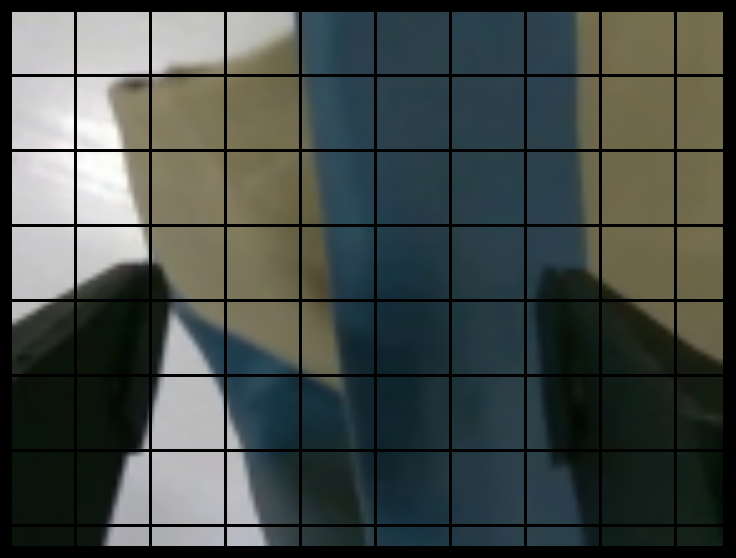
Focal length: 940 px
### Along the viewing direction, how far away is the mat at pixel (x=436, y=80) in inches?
6.4 inches

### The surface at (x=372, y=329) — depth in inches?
6.2 inches

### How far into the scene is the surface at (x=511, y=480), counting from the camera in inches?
7.2 inches

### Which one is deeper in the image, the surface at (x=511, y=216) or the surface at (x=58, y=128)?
the surface at (x=58, y=128)

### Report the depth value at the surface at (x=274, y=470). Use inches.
11.4 inches

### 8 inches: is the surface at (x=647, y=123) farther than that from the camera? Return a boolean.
true

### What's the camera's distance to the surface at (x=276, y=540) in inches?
11.0 inches

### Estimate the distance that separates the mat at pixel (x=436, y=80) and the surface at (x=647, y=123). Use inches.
4.7 inches

